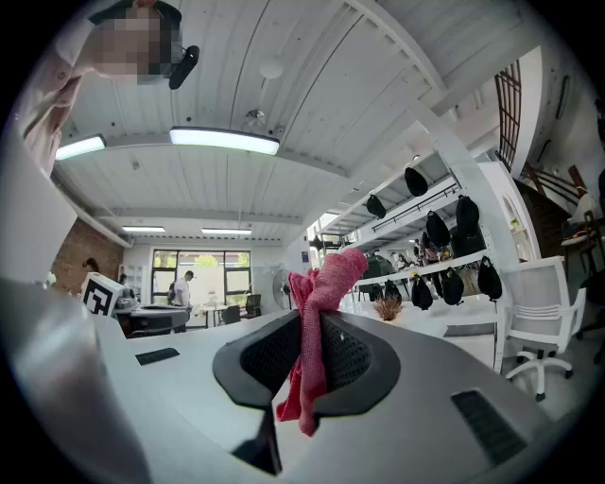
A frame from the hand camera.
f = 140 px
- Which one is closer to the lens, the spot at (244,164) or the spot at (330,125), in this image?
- the spot at (330,125)
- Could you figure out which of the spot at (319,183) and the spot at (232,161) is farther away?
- the spot at (319,183)
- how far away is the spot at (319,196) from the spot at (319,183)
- 0.40 metres
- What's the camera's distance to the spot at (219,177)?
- 2.03 metres
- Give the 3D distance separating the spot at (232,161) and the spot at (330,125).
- 1.47 metres
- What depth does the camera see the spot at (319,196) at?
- 2.99 metres
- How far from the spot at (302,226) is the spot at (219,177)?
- 2.37 metres
